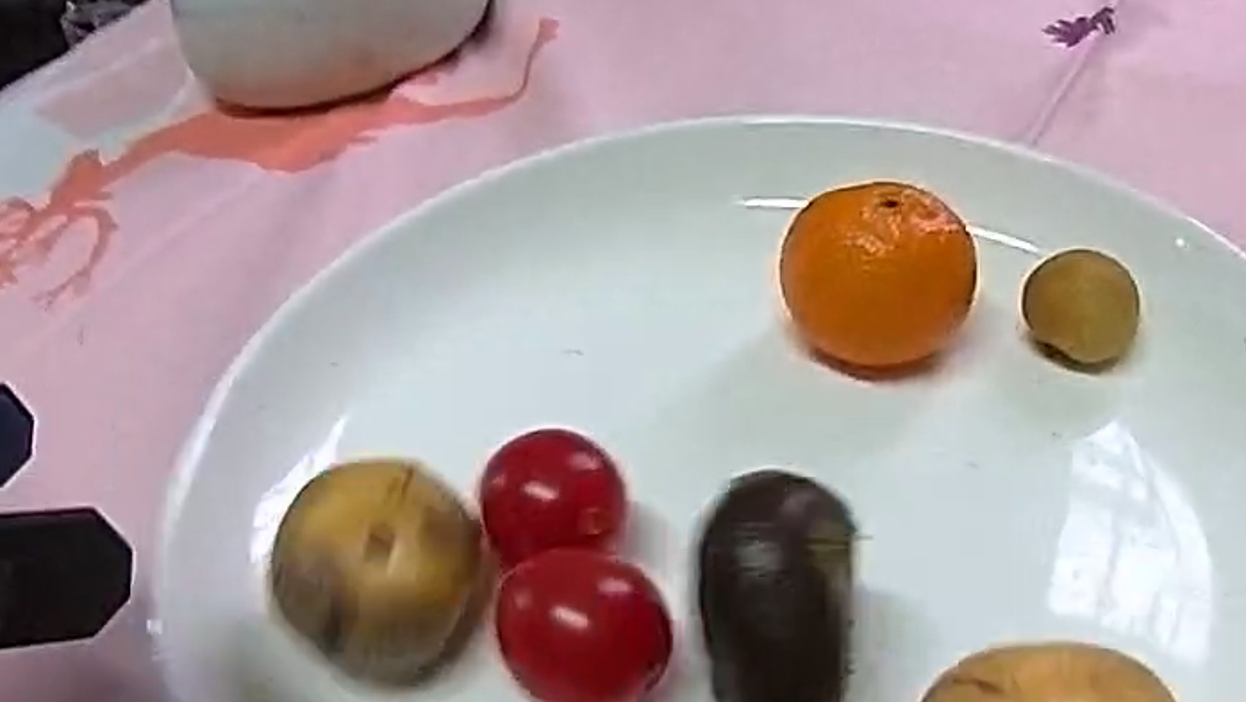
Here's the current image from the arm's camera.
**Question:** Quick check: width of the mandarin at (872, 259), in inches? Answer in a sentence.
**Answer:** The estimated width of the mandarin at (872, 259) is 1.8 inches.

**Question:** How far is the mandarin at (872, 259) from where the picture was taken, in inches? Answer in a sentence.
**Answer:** The z-distance from the camera to the mandarin at (872, 259) is 9.7 inches.

